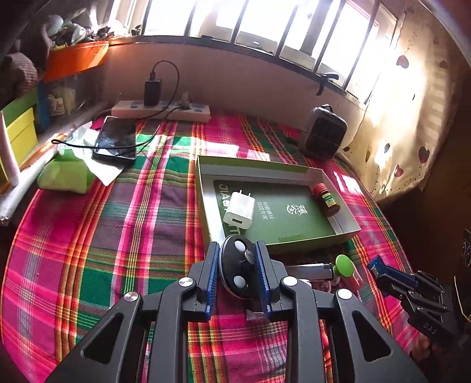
Q: If a sheet slid horizontally across the camera's lens and covered the white USB charger before the red cap at (319,188), which side did it come in from, left or right?
A: left
Q: Assuming the dark phone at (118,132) and the green pouch were identical in real size, which would cover more pixels, the green pouch or the dark phone?
A: the green pouch
Q: Suppose something hits the white USB charger on the side opposite the red cap at (319,188). Does the white USB charger move left or right in the image?
A: right
Q: If I poke the dark phone on its right side, will it slide toward the centre of the photo?
A: no
Q: From the middle of the image, which direction, left or right, should a sideways sweep go so that it meets the power strip on its way to the border?
A: left
